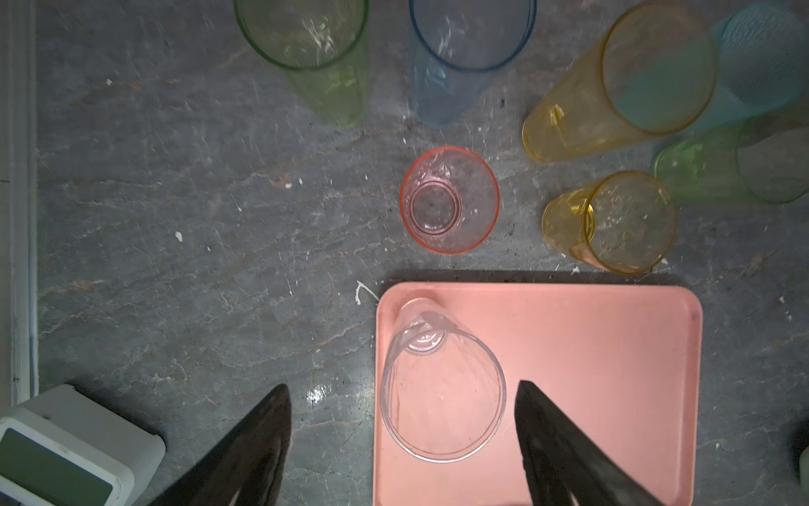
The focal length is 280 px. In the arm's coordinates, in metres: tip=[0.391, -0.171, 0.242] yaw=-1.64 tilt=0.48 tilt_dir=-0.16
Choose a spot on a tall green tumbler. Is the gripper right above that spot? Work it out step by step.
Tall green tumbler: pixel (327, 79)
Spot straight below the gripper: (391, 292)
Gap right in the picture ≈ -0.046 m
Gap up in the picture ≈ 0.154 m
Picture right, in the arm's axes = (cos(yaw), sin(yaw)) = (cos(-1.64), sin(-1.64)) = (-0.069, -0.998)
Picture up, in the arm's axes = (-sin(yaw), cos(yaw)) = (0.998, -0.069)
Move = gap right × picture right + gap up × picture up = -0.046 × (-0.069, -0.998) + 0.154 × (0.998, -0.069) = (0.157, 0.035) m
Target = tip + move = (0.391, -0.171) + (0.157, 0.035) = (0.548, -0.136) m
Distance to move = √(0.157² + 0.035²) = 0.161 m
Lined up (within 0.02 m)? 0.161 ≥ 0.02, so no
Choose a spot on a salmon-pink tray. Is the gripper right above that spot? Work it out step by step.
Salmon-pink tray: pixel (605, 343)
Spot straight below the gripper: (391, 292)
Gap right in the picture ≈ 0.253 m
Gap up in the picture ≈ -0.062 m
Picture right, in the arm's axes = (cos(yaw), sin(yaw)) = (cos(-1.64), sin(-1.64)) = (-0.069, -0.998)
Picture up, in the arm's axes = (-sin(yaw), cos(yaw)) = (0.998, -0.069)
Move = gap right × picture right + gap up × picture up = 0.253 × (-0.069, -0.998) + (-0.062) × (0.998, -0.069) = (-0.079, -0.248) m
Target = tip + move = (0.391, -0.171) + (-0.079, -0.248) = (0.312, -0.419) m
Distance to move = √((-0.079)² + (-0.248)²) = 0.260 m
Lined up (within 0.02 m)? 0.260 ≥ 0.02, so no
